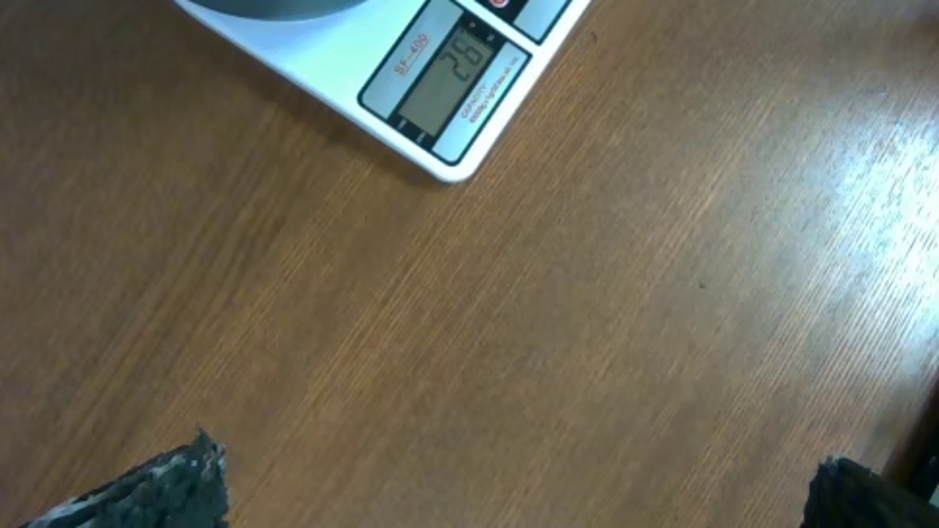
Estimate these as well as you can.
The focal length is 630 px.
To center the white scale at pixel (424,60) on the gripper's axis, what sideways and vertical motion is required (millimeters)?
48 to the left, then 28 up
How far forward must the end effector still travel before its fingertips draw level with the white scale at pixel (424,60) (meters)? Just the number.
0.236
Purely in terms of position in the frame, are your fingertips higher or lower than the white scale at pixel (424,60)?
lower
